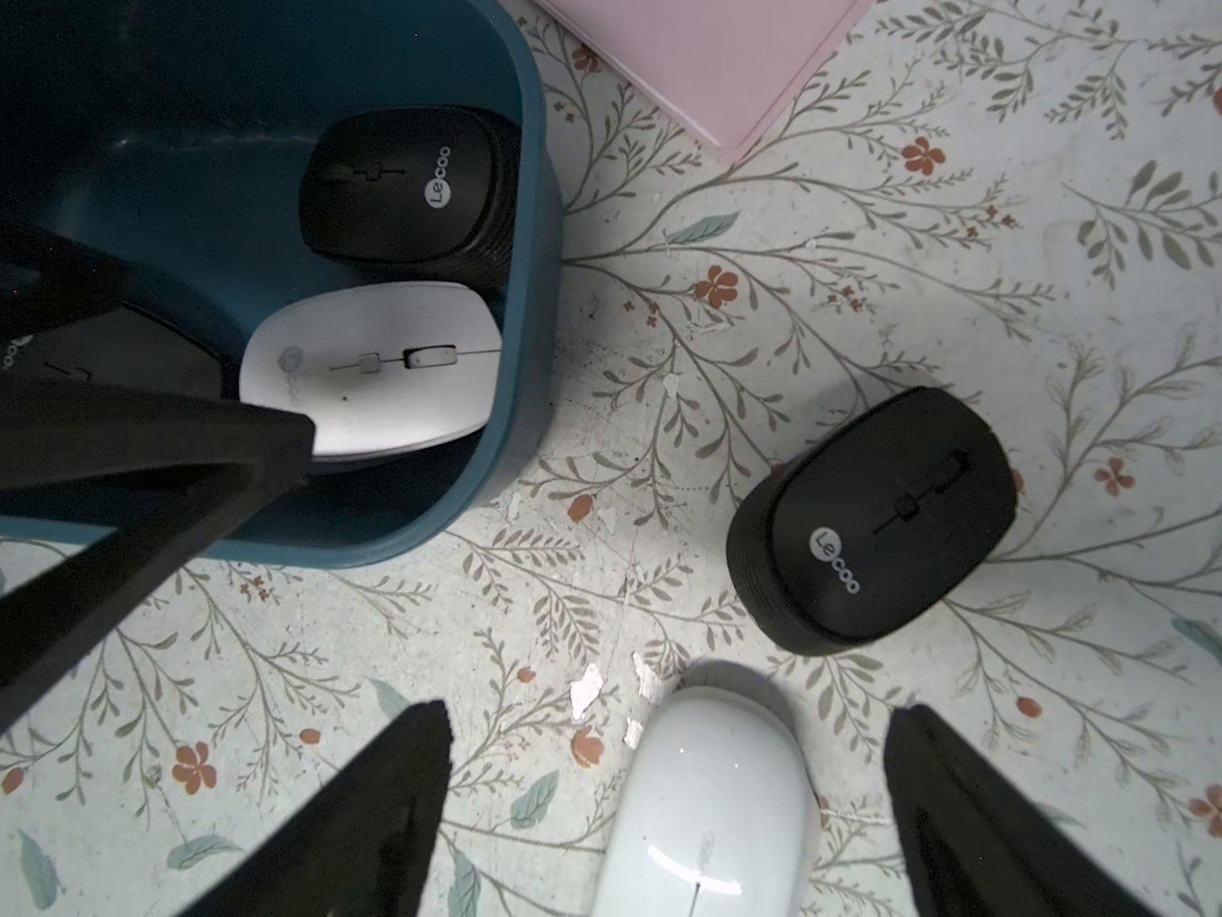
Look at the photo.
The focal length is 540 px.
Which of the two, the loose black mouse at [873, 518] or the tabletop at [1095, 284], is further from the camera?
tabletop
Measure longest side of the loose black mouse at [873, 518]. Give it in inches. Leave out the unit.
3.9
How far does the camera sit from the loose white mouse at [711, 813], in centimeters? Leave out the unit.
16.6
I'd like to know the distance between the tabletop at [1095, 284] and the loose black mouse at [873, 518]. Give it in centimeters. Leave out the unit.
12.2
